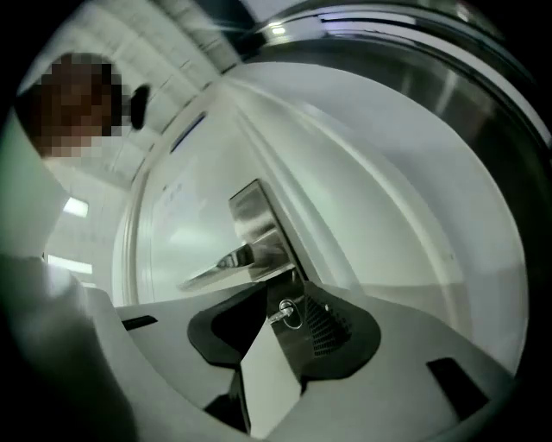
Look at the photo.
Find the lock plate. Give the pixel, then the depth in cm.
[258, 216], 20 centimeters
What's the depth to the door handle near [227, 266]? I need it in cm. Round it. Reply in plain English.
The range from the camera to the door handle near [227, 266] is 12 centimeters.
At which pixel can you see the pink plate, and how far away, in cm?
I can't see the pink plate here.
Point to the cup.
No cup in view, so I can't say.
